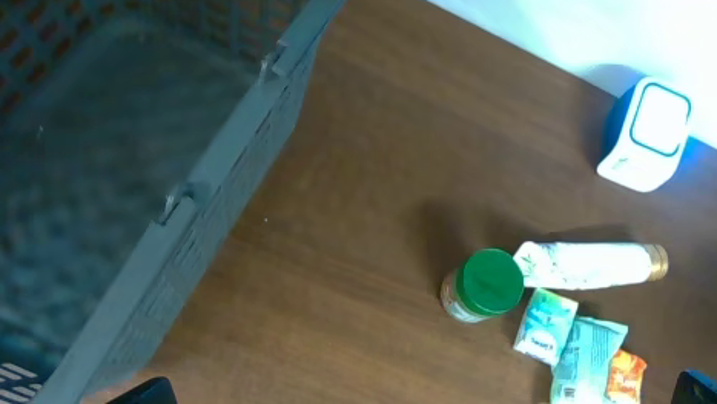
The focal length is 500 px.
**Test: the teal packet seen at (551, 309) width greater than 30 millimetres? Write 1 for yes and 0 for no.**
1

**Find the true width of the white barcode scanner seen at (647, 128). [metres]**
Around 0.105 metres, I'd say.

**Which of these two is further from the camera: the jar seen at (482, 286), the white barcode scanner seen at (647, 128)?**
The farther one is the white barcode scanner.

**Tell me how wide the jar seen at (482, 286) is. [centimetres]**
Best guess: 5.9 centimetres.

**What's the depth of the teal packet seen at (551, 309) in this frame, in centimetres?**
About 56.2 centimetres from the camera.

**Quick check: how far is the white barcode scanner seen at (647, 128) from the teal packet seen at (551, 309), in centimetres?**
Roughly 27.4 centimetres in a straight line.

